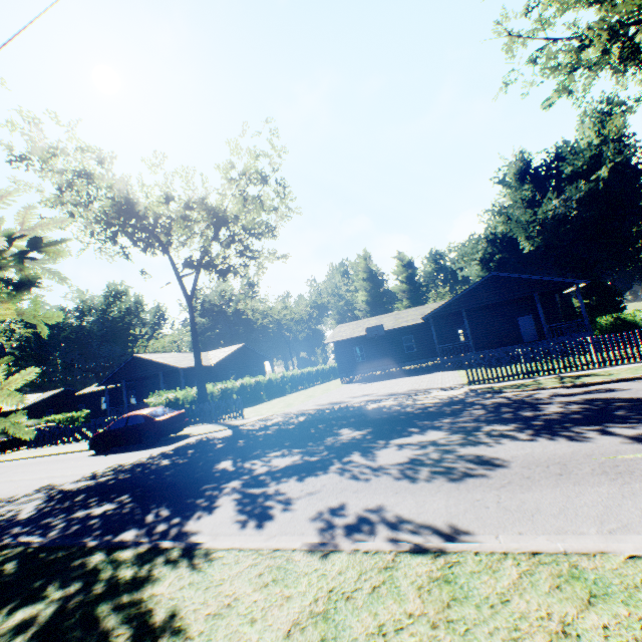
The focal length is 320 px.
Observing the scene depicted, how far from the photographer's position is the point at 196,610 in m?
2.98

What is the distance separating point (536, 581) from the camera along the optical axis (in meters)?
2.57

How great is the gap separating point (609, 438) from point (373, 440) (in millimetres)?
4639

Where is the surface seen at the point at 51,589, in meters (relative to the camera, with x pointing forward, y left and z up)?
(3.83, 3.21, -3.20)

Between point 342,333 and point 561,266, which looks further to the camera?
point 561,266

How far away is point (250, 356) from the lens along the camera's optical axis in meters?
41.0

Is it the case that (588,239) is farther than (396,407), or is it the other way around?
(588,239)

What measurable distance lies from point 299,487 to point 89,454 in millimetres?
15215

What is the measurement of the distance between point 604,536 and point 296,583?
9.94 feet

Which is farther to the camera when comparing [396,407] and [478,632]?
[396,407]

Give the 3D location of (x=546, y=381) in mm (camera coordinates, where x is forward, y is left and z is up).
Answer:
(11594, -8134, -2192)

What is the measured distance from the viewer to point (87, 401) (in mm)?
57875

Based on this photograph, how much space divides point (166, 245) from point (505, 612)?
2971 cm

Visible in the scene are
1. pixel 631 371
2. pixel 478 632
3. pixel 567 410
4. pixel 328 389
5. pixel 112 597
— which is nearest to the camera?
pixel 478 632

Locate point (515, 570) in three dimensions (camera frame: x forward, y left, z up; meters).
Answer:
(2.73, -1.65, -2.12)

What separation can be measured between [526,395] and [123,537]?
1101 cm

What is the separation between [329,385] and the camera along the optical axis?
35.2 metres

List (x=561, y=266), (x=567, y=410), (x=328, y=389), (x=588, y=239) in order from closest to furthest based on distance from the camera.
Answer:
(x=567, y=410), (x=328, y=389), (x=588, y=239), (x=561, y=266)

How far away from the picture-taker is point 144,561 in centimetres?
408

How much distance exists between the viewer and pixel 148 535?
5133 millimetres

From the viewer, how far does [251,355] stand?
41.3m

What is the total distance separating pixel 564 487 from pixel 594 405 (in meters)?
4.84

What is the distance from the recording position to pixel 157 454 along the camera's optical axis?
39.8 ft
